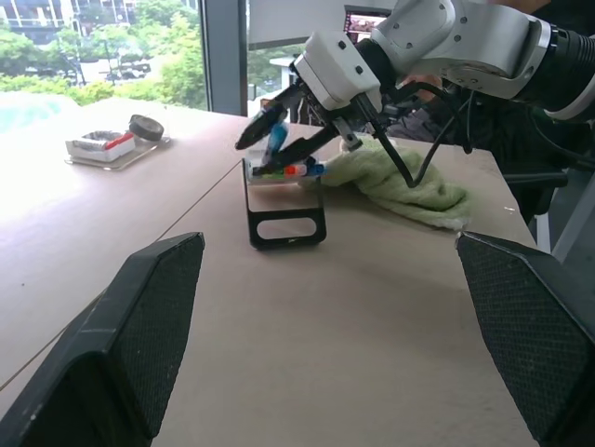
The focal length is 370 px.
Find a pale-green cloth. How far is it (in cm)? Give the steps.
Location: (439, 204)
Opposite edges: (335, 156), (469, 209)
Size in the image = √((469 - 335)² + (209 - 156)²) = 144 px
Real size ≈ 16.0 cm
Depth = focal length · real size / size in the image = 370 · 16.0 / 144 = 41.1 cm
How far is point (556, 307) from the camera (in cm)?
6.4
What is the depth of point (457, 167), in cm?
55.9
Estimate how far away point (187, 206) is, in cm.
41.9
